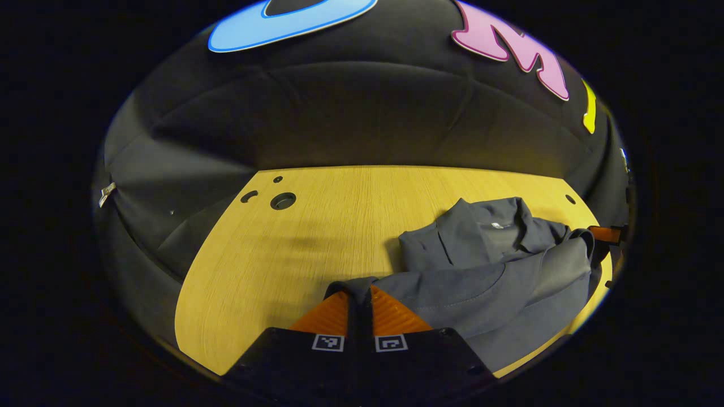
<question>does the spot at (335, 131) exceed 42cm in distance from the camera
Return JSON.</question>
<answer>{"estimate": false}</answer>
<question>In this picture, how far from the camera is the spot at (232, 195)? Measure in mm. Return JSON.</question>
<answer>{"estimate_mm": 411}</answer>
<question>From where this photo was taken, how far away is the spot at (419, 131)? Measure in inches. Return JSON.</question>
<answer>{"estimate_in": 11.9}</answer>
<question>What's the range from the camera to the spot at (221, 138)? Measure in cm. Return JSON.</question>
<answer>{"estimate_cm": 28.0}</answer>
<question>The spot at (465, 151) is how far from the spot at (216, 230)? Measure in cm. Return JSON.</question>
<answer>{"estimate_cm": 55.7}</answer>
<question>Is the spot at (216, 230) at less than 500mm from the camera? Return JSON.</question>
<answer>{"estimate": true}</answer>
